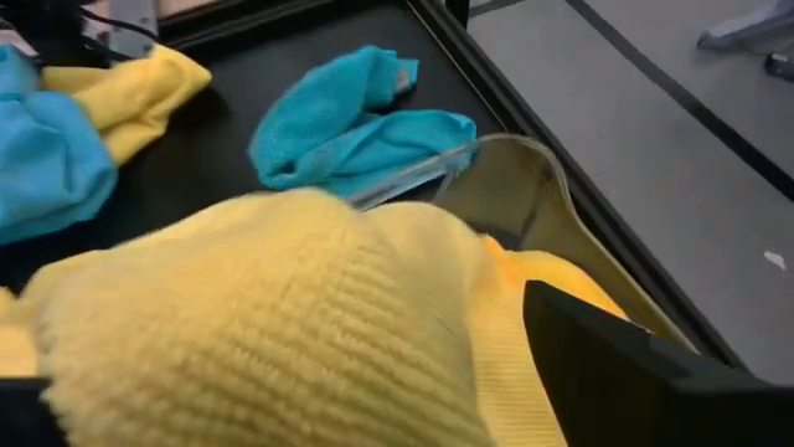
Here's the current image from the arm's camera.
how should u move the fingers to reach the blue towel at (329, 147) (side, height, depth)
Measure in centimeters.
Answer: left: 6.8 centimetres, up: 0.2 centimetres, forward: 23.0 centimetres
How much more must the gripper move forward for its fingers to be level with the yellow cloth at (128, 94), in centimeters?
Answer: about 28.5 centimetres
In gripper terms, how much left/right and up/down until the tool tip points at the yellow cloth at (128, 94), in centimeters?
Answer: left: 25.7 centimetres, up: 4.0 centimetres
